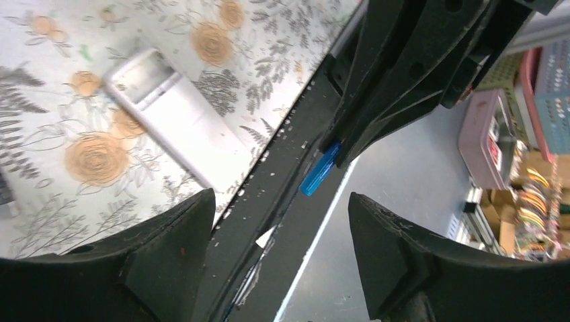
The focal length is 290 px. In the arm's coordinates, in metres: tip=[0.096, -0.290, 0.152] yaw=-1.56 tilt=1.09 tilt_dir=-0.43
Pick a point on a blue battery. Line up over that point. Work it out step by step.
Blue battery: at (317, 174)
Going straight down, the gripper lands at: (183, 191)
Error right in the image: about 0.045 m
Error up in the image: about 0.015 m
Image right, in the arm's axes = (cos(yaw), sin(yaw)) = (cos(-1.56), sin(-1.56)) = (0.011, -1.000)
Image up, in the arm's axes = (-sin(yaw), cos(yaw)) = (1.000, 0.011)
Move = error right * image right + error up * image up = 0.045 * (0.011, -1.000) + 0.015 * (1.000, 0.011) = (0.015, -0.045) m
Target = tip + move = (0.096, -0.290) + (0.015, -0.045) = (0.111, -0.335) m
Distance to move = sqrt(0.015^2 + (-0.045)^2) = 0.047 m
Lined up before moving (within 0.02 m)? 0.047 >= 0.02, so no
